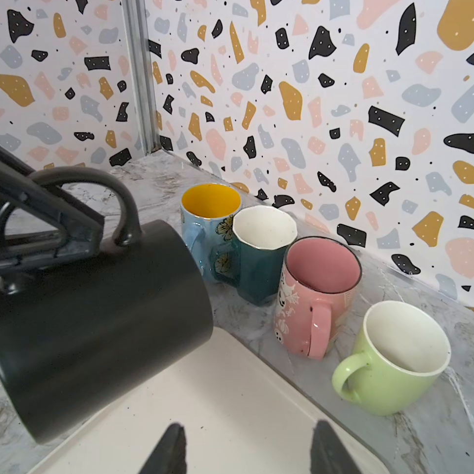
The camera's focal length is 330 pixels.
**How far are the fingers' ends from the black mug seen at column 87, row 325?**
about 91 millimeters

